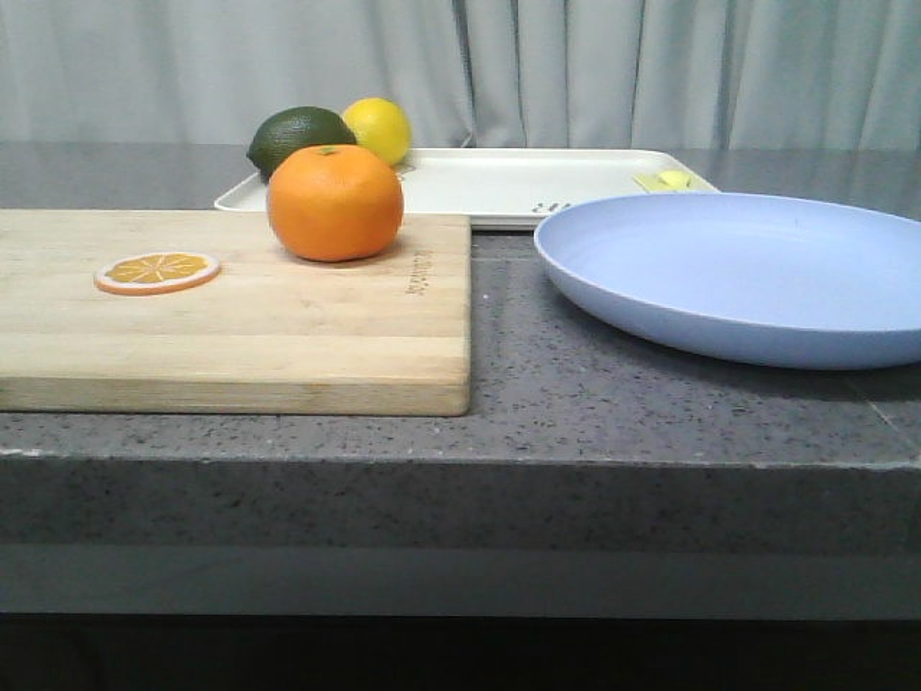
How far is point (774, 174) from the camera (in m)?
0.836
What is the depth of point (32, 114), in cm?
83.3
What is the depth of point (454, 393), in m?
0.263
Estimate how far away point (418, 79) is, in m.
0.844
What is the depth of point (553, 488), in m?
0.248
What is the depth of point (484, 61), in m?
0.789
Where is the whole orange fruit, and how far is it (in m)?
(327, 203), 0.356 m
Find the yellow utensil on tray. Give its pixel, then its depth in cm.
(667, 180), 60.4 cm
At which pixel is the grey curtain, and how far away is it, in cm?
(74, 72), 80.4 cm
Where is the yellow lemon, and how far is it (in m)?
(379, 125), 0.641 m
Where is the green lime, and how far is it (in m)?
(285, 131), 0.585 m
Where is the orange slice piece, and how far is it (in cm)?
(140, 274), 35.8 cm
